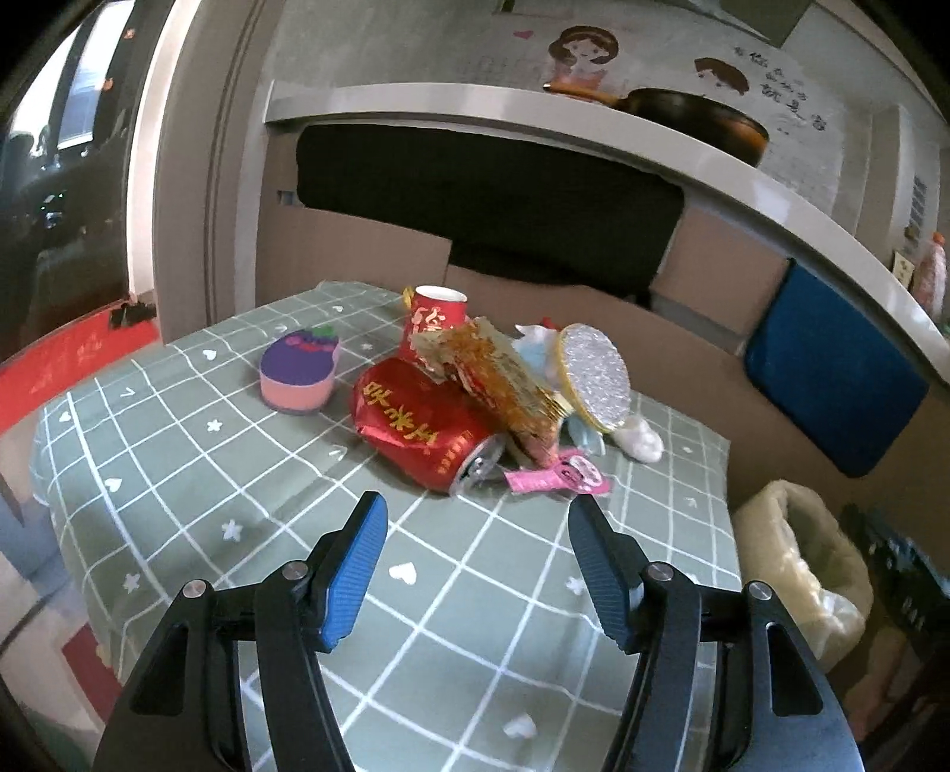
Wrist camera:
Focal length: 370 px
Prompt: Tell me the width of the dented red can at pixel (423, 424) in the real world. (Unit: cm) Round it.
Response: A gripper closing on the dented red can at pixel (423, 424) needs an opening of about 7 centimetres.

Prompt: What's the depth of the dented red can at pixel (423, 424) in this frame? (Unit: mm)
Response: The range from the camera to the dented red can at pixel (423, 424) is 227 millimetres.

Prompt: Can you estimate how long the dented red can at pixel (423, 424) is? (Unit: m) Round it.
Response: The estimate for the length of the dented red can at pixel (423, 424) is 0.11 metres.

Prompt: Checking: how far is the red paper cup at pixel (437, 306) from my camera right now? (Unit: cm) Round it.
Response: From the viewpoint of this photo, the red paper cup at pixel (437, 306) is 32 centimetres away.

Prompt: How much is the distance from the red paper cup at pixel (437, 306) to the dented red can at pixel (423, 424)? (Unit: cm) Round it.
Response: Between the red paper cup at pixel (437, 306) and the dented red can at pixel (423, 424), the distance is 13 centimetres.

